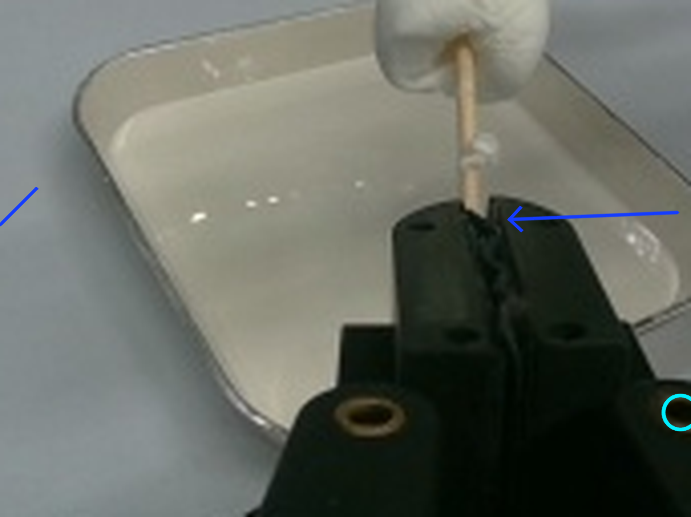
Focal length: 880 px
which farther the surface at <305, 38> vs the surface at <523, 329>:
surface at <305, 38>
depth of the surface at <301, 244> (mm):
246
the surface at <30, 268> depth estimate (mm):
233
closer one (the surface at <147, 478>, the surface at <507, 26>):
surface at <507, 26>
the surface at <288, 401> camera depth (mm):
211
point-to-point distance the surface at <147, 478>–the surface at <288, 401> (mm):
36
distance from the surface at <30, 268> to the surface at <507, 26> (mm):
168
